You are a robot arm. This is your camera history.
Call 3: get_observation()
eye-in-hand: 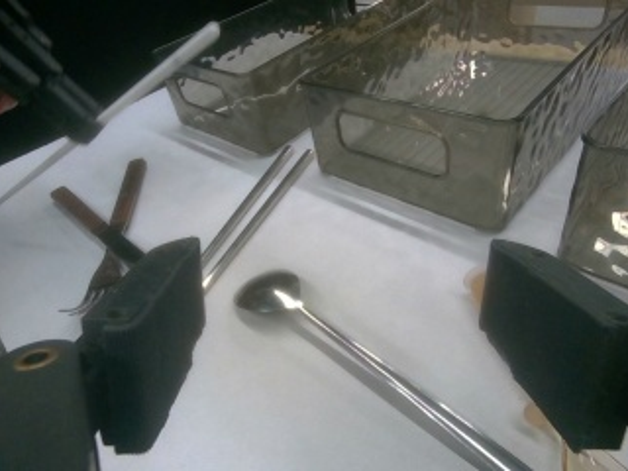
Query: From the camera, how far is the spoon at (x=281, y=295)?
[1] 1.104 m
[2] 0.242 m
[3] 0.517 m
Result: 2
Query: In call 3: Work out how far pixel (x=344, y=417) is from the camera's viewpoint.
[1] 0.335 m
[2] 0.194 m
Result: 2
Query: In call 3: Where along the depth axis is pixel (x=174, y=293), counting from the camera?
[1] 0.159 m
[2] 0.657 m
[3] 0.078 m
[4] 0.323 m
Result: 3
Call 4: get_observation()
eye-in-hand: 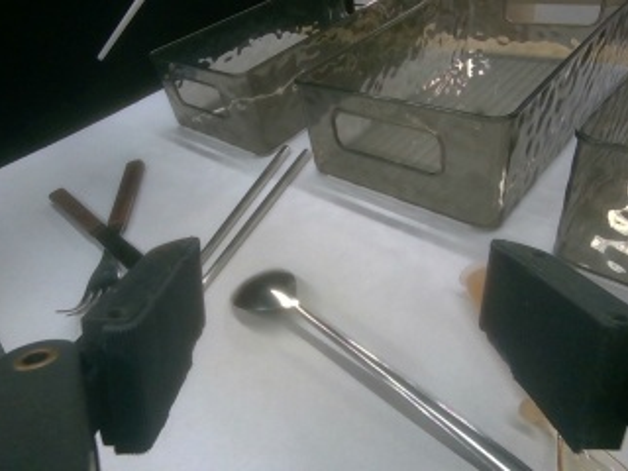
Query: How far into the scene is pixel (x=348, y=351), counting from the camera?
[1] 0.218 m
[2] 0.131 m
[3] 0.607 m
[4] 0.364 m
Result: 1
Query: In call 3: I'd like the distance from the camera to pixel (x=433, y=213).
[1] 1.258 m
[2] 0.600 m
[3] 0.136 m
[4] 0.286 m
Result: 4
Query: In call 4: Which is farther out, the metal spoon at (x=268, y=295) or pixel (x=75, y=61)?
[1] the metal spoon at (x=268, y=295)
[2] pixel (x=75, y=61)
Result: 2
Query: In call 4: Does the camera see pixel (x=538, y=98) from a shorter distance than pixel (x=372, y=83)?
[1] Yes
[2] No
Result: 1
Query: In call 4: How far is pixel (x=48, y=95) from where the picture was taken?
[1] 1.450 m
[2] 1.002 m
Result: 2
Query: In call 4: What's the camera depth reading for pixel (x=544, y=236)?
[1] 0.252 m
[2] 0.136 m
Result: 1
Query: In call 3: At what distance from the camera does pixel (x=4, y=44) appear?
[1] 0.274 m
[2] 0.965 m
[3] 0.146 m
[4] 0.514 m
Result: 1
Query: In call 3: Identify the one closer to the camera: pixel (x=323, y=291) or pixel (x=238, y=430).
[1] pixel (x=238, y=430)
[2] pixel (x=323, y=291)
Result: 1
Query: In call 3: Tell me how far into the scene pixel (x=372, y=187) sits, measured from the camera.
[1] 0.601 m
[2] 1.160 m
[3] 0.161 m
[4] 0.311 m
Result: 4
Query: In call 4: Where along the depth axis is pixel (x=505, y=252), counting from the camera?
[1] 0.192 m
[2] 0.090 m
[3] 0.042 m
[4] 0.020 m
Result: 2
